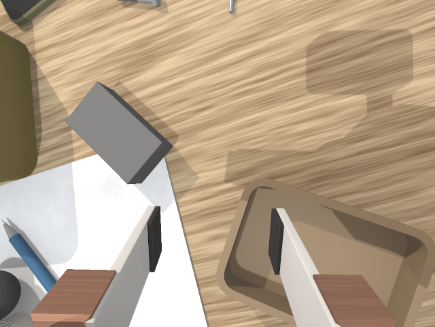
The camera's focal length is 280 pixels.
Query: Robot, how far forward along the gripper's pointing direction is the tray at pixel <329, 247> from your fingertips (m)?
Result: Approximately 0.066 m.
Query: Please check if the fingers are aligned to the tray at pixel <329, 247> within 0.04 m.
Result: No.
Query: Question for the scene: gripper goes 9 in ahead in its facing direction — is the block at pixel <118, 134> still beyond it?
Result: No.
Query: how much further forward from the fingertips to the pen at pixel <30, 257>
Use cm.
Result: About 9.8 cm, forward only.
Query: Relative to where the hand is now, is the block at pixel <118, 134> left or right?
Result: Left!
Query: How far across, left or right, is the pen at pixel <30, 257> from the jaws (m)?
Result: Maybe 0.164 m left.
